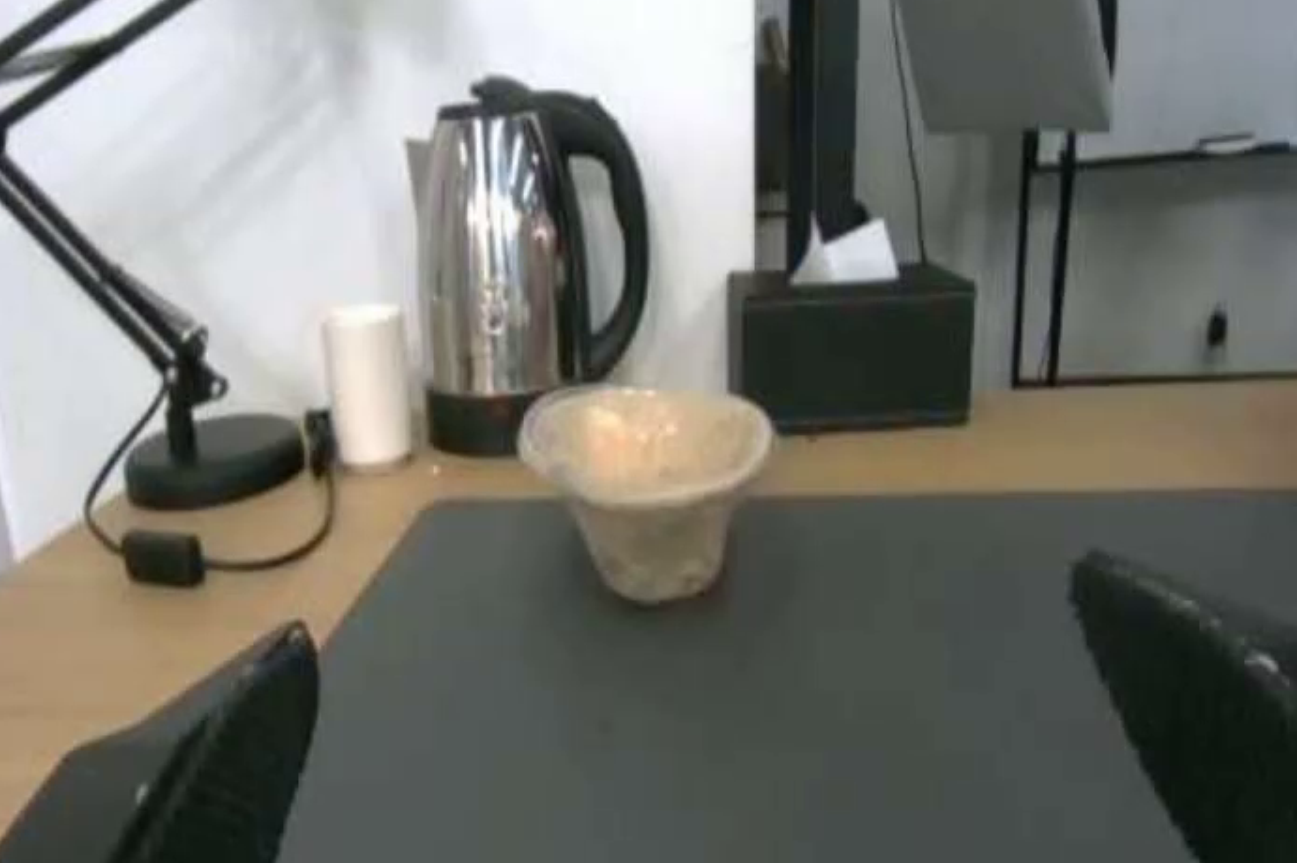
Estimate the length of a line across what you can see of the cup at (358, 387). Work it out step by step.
Real size ~ 6.3 cm
Endpoints: (329, 390), (408, 382)
Size in pixels = sqrt((408 - 329)**2 + (390 - 382)**2) = 79 px
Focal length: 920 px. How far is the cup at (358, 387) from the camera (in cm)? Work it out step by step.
Depth = focal length * real size / size in pixels = 920 * 6.3 / 79 = 73.4 cm
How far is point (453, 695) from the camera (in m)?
0.433
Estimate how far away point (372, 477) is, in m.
0.745
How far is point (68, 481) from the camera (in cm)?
98.4
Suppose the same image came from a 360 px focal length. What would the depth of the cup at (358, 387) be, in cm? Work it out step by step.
Depth = focal length * real size / size in pixels = 360 * 6.3 / 79 = 28.7 cm
